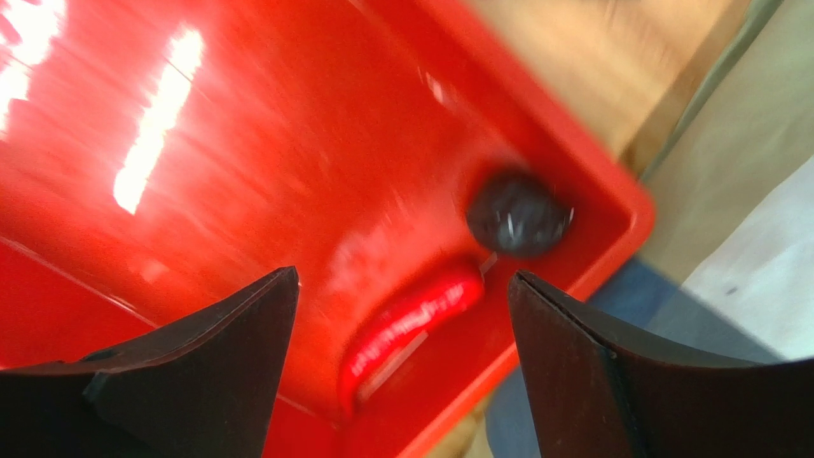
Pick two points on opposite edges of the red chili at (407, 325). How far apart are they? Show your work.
True span ≈ 13.8 cm
Opposite edges: (338, 388), (475, 264)
Span in pixels = √((475 − 338)² + (388 − 264)²) = 185 px
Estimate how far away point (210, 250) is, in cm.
27.6
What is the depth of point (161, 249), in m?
0.272
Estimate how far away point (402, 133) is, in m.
0.262
